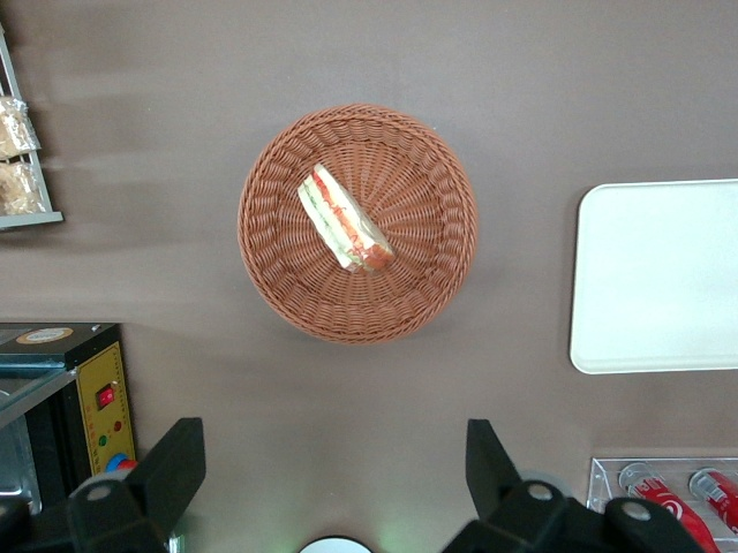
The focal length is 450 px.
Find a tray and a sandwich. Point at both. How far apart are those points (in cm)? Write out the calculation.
Tray: at (657, 277), depth: about 60.6 cm
Sandwich: at (343, 219), depth: about 49.5 cm
Offset across the image: about 42.6 cm
Depth offset = 60.6 - 49.5 = 11.1 cm
Straight-line distance = sqrt(offset across the image^2 + depth offset^2) = sqrt(42.6^2 + 11.1^2) = 44.0 cm
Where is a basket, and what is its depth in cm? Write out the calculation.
Pixel: (277, 282)
Opposite edges: (278, 136), (437, 314)
Size in pixels = sqrt((437 - 278)^2 + (314 - 136)^2) = 239 px
True size: about 28.8 cm
Depth = focal length * true size / size in pixels = 450 * 28.8 / 239 = 54.2 cm
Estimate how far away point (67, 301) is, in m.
0.632
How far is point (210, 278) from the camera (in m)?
0.620
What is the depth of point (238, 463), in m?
0.688
